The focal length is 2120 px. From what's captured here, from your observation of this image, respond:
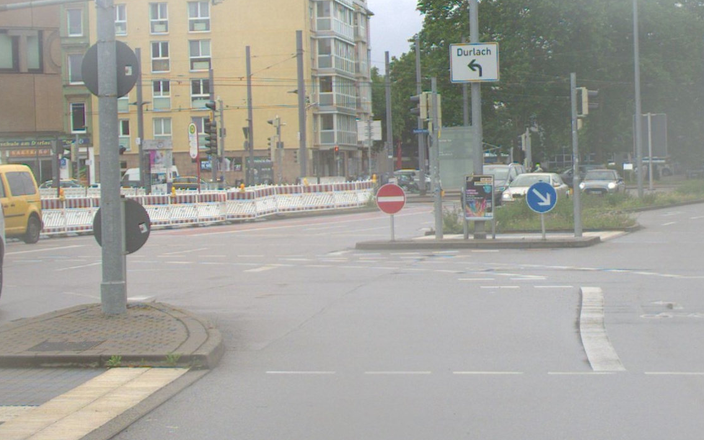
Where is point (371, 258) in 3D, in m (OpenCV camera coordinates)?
(0.33, 0.64, 36.11)

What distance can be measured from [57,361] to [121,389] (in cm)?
167

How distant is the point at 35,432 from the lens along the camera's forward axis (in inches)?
489

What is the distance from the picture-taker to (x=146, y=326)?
19.1 metres

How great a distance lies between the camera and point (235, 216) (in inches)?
2738

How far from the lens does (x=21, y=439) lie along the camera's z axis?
1205cm

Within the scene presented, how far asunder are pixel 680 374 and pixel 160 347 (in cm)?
412

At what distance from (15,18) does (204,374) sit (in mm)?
50772

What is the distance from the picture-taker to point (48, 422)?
12.9m

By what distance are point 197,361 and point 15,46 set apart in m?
50.7

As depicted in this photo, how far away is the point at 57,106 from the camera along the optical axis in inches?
2608

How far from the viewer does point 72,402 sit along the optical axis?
1396cm

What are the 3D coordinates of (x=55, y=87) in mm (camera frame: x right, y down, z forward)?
(-9202, -4110, 66270)

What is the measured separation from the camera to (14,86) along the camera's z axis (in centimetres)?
6534

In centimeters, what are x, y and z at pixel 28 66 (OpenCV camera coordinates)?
(-997, -470, 6577)

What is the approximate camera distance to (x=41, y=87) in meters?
65.9

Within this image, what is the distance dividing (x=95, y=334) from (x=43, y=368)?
2.30m
